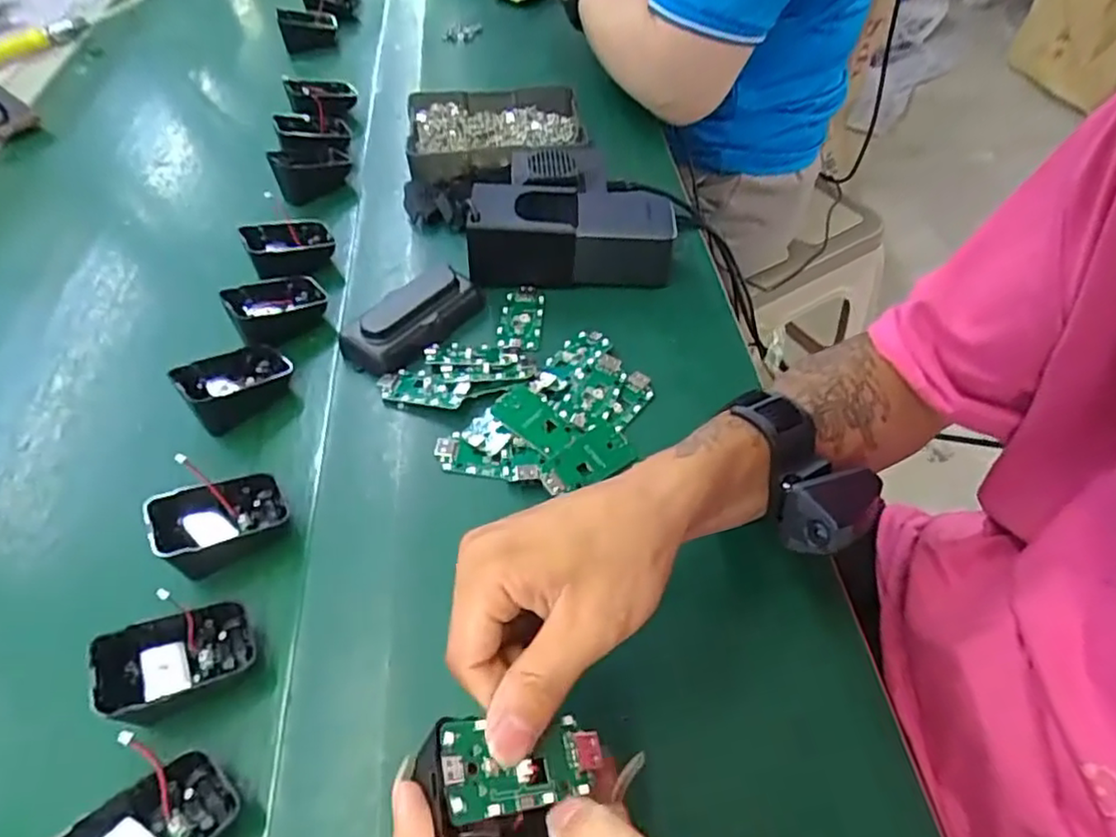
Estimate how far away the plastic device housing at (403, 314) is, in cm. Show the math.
Opposite edges: (348, 362), (468, 279)
True size ≈ 10.6 cm
Size in pixels = sqrt((468 - 348)^2 + (362 - 279)^2) = 146 px
Focal length ≈ 660 px
Distance from the camera = focal length * true size / size in pixels = 660 * 10.6 / 146 = 47.9 cm
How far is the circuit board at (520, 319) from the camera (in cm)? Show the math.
Opposite edges: (523, 286), (523, 351)
True size ≈ 4.9 cm
Size in pixels = 351 - 286 = 65 px
Distance from the camera = focal length * true size / size in pixels = 660 * 4.9 / 65 = 49.8 cm
